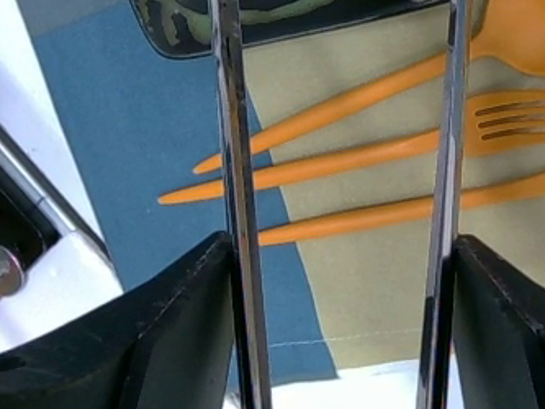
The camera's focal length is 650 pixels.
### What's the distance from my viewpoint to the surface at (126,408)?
Approximately 80 millimeters.

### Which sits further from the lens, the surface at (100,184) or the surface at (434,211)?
The surface at (100,184).

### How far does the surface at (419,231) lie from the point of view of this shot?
Approximately 257 millimeters.

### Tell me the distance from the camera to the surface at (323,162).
Approximately 256 millimeters.

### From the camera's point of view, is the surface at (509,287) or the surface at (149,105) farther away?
The surface at (149,105).

